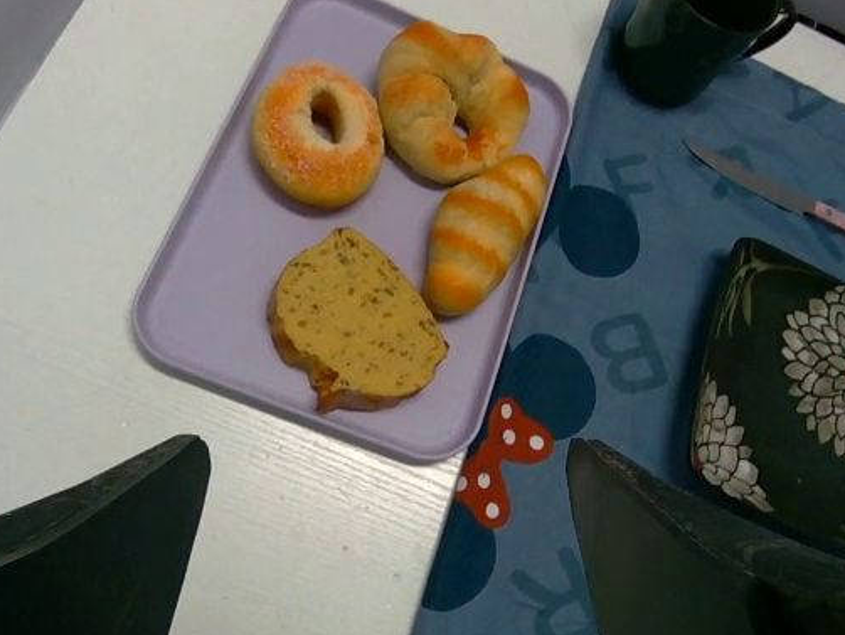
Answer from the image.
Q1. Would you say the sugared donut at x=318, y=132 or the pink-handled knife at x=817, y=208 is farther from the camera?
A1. pink-handled knife

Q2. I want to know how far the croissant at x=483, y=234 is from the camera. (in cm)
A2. 41.6

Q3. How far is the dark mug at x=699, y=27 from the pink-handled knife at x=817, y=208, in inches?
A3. 7.1

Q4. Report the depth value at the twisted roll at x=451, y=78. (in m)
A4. 0.436

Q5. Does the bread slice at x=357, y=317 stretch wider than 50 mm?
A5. yes

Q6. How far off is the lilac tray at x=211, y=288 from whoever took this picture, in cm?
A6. 40.6

